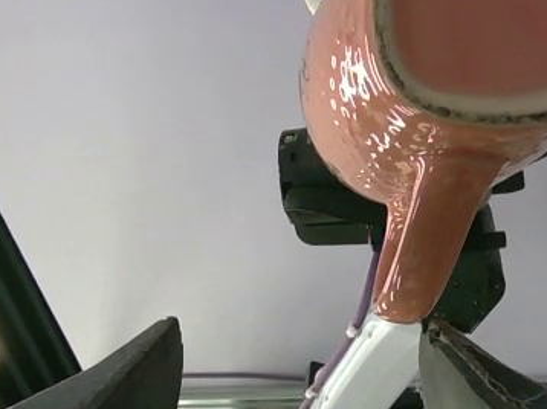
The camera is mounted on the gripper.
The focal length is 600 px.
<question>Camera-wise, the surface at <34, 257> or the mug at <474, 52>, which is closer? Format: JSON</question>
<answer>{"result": "mug at <474, 52>"}</answer>
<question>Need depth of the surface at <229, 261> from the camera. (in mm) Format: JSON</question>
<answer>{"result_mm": 854}</answer>
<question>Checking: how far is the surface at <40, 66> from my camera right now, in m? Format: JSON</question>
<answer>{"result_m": 0.753}</answer>
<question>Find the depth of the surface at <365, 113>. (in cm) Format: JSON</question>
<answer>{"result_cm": 11.4}</answer>
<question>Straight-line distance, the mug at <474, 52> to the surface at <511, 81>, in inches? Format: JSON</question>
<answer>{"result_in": 0.3}</answer>
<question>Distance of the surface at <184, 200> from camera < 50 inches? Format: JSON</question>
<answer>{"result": true}</answer>
